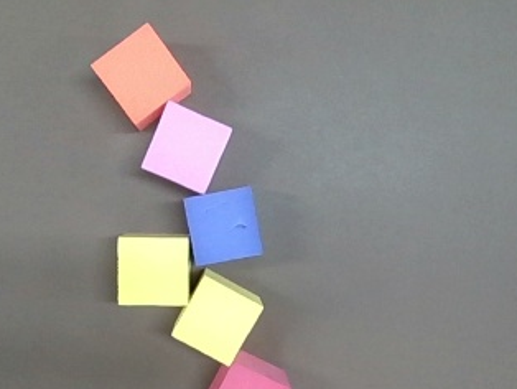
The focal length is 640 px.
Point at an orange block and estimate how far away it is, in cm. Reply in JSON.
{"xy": [139, 70], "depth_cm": 52.5}
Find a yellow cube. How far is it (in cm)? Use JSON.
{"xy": [219, 314], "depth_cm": 56.1}
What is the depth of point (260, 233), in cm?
60.7
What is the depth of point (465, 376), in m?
0.630
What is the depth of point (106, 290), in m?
0.615
